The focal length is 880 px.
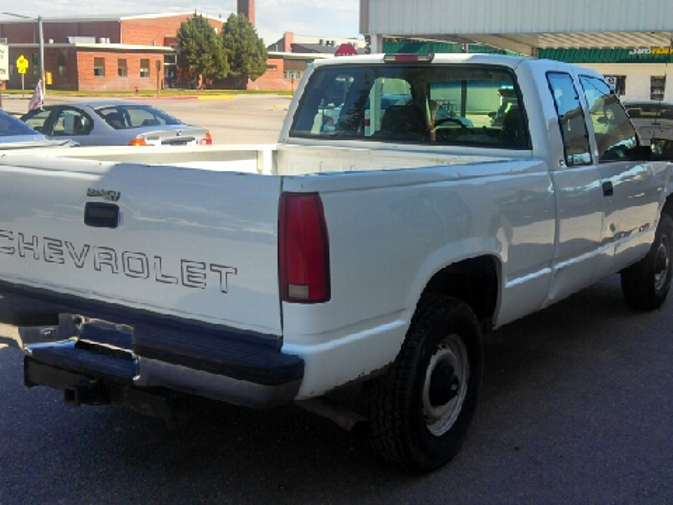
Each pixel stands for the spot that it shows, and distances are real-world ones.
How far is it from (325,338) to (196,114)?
35798mm

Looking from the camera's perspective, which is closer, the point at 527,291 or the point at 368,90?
the point at 527,291

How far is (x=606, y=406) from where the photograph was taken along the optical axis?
16.3 ft

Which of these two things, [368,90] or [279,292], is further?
[368,90]

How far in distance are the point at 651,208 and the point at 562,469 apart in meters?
2.97

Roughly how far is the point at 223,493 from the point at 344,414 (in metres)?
0.65

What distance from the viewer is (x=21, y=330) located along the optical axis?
3804mm

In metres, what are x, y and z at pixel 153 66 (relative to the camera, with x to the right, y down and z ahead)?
(-14.26, -14.49, 69.04)

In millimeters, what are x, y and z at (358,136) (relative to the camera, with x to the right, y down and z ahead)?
(140, -741, 5627)

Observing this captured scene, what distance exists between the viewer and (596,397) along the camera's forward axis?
16.7ft

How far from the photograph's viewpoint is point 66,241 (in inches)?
150

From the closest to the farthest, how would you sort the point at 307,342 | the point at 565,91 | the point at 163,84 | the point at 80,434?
the point at 307,342, the point at 80,434, the point at 565,91, the point at 163,84

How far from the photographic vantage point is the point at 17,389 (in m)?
5.11

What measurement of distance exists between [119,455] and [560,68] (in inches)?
135

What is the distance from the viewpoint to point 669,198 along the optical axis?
23.1 feet

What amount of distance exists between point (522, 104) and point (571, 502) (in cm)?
230

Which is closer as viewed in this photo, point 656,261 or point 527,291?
point 527,291

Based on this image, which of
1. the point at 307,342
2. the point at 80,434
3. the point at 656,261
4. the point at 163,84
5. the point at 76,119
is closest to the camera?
the point at 307,342

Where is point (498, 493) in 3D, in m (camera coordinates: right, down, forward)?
(0.72, 1.07, 3.88)

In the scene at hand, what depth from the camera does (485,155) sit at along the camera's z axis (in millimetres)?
5086

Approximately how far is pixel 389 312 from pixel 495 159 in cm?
181

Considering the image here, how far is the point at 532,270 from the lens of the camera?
466 cm

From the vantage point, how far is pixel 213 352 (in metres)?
3.24
